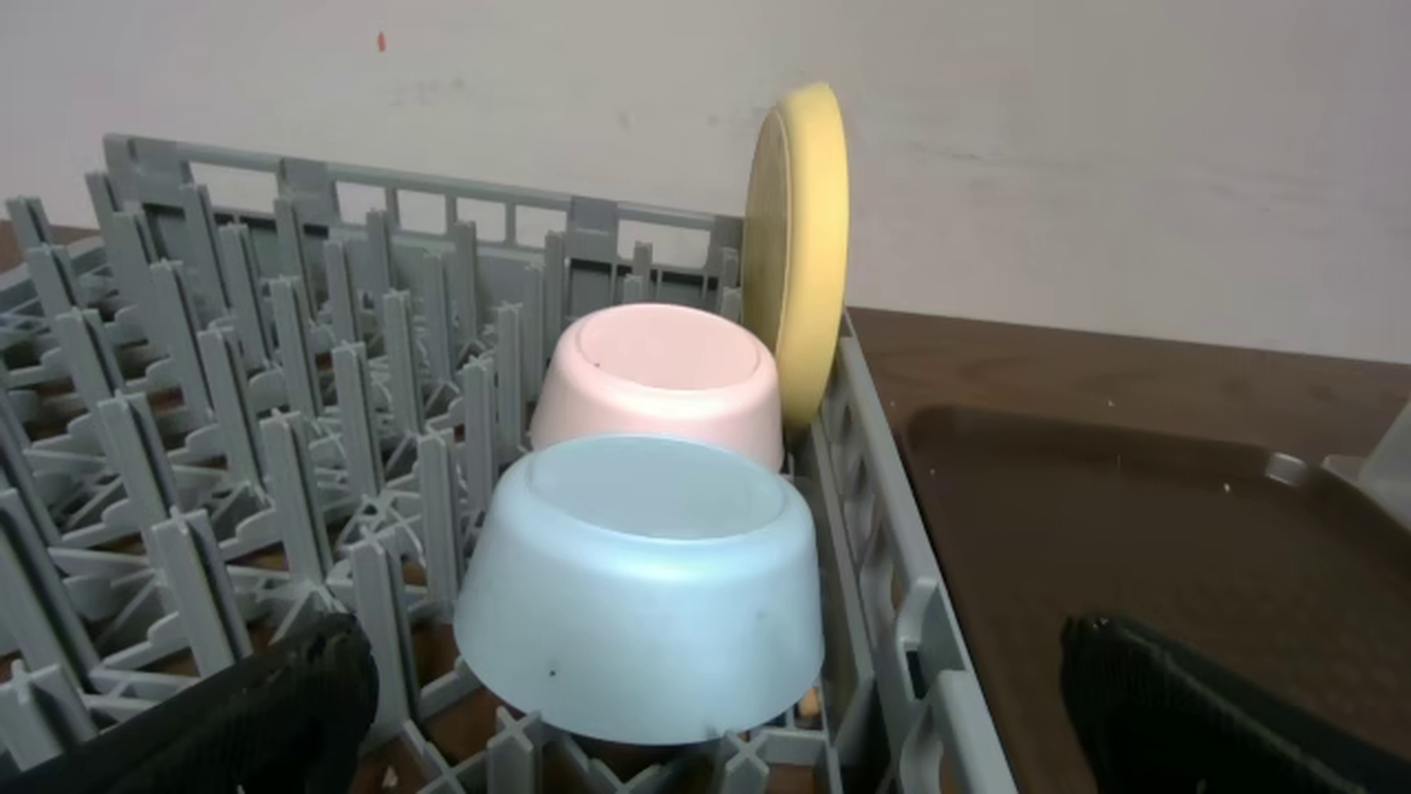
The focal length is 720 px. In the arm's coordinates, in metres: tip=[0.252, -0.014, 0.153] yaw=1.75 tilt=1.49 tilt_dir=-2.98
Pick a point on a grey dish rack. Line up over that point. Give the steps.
Grey dish rack: at (272, 373)
Spot straight below the gripper: below the picture
Offset right in the picture ≈ -0.214 m
Offset up in the picture ≈ 0.265 m
Picture right, in the arm's axes = (cos(yaw), sin(yaw)) = (cos(1.75), sin(1.75)) = (-0.178, 0.984)
Picture up, in the arm's axes = (-sin(yaw), cos(yaw)) = (-0.984, -0.178)
Move = offset right × picture right + offset up × picture up = -0.214 × (-0.178, 0.984) + 0.265 × (-0.984, -0.178) = (-0.223, -0.258) m
Goal = tip + move = (0.252, -0.014) + (-0.223, -0.258) = (0.029, -0.272) m
Length of the move = √((-0.223)² + (-0.258)²) = 0.341 m
Already lined up (within 0.02 m)? 0.341 ≥ 0.02, so no
